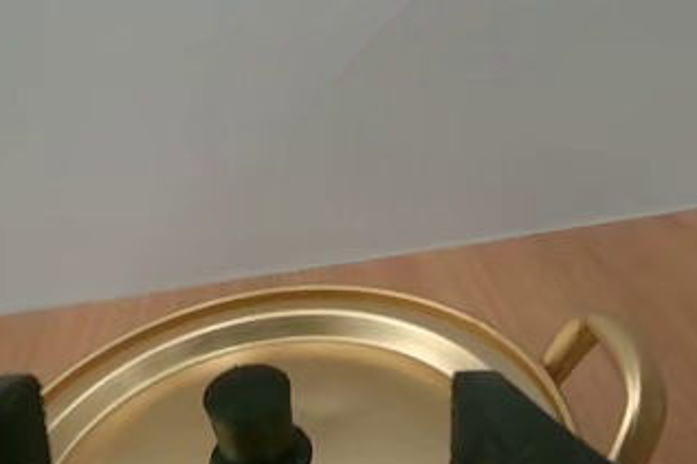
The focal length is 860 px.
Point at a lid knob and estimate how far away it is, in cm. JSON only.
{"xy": [260, 458], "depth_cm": 21.6}
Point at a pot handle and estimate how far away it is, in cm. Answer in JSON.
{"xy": [592, 330], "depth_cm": 23.9}
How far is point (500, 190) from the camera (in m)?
0.45
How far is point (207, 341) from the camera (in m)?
0.29
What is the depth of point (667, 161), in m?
0.45
